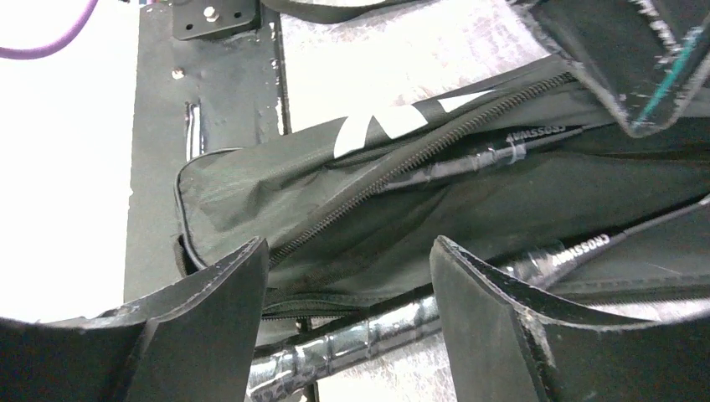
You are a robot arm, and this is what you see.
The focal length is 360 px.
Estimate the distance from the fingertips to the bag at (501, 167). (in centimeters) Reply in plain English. Straight-line range from the fingertips to the bag at (501, 167): 11 centimeters.
